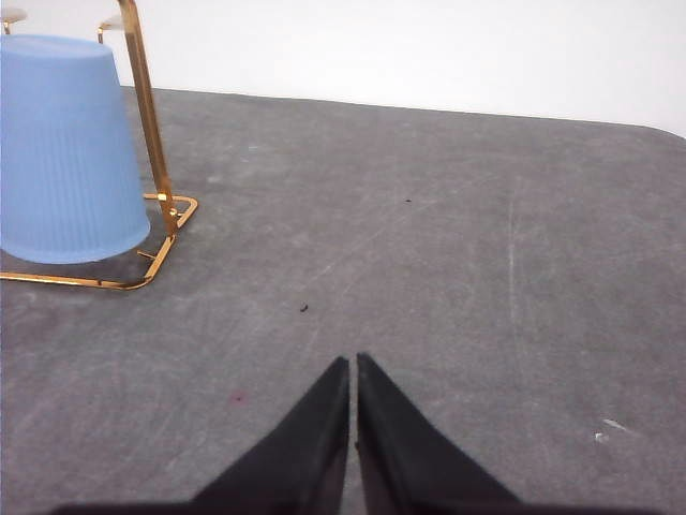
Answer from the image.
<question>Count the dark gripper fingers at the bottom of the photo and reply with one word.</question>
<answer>Two</answer>
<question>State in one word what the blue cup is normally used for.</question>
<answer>Drinking</answer>
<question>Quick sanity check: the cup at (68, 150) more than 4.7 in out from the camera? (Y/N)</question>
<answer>Y</answer>
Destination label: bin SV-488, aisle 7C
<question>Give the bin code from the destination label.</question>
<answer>SV-488</answer>
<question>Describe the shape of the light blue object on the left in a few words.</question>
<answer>Tapered cylinder</answer>
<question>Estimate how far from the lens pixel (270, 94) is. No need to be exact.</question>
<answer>27 in</answer>
